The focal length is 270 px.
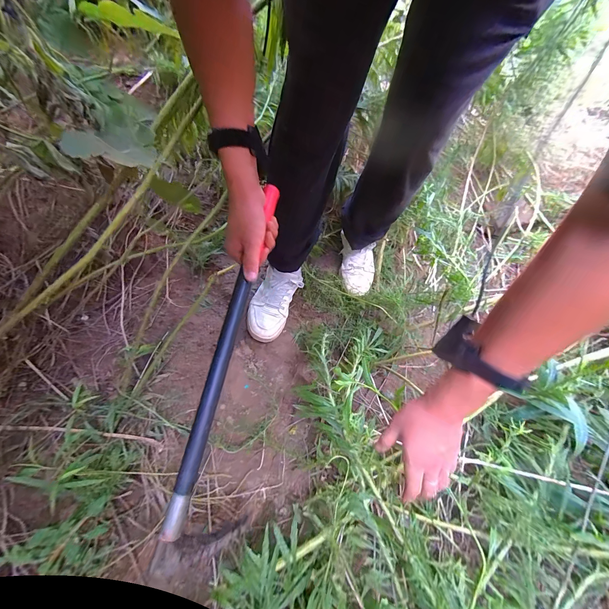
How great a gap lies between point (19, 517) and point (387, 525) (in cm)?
75.5

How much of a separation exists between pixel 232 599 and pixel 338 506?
189mm

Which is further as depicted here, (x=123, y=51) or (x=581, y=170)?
(x=581, y=170)

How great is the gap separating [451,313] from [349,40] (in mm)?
586

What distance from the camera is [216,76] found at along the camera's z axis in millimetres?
314

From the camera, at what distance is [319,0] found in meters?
0.350

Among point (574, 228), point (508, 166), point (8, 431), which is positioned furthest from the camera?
point (508, 166)

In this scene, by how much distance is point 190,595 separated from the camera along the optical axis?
48.7 cm

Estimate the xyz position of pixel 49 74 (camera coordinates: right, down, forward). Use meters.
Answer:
(-0.383, -0.345, 0.398)

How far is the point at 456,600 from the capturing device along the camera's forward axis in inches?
14.15

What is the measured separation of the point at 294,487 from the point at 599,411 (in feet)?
2.022

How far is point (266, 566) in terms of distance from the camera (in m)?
0.389

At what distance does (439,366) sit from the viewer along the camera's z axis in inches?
28.74

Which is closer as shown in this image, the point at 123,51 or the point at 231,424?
the point at 231,424

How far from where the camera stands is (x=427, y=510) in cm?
44.9

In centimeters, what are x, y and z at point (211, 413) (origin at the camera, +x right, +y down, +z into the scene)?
(-13.0, 15.2, 37.0)

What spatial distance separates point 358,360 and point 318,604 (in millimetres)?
353

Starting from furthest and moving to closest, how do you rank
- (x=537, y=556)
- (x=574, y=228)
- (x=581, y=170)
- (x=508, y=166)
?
(x=581, y=170)
(x=508, y=166)
(x=537, y=556)
(x=574, y=228)

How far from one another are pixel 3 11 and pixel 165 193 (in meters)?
0.288

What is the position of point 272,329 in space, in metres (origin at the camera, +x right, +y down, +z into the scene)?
(-0.085, 0.065, 0.701)

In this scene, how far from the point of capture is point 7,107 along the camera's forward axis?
432 mm

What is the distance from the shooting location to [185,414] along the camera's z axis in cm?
62.3

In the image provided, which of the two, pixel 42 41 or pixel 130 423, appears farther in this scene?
pixel 130 423
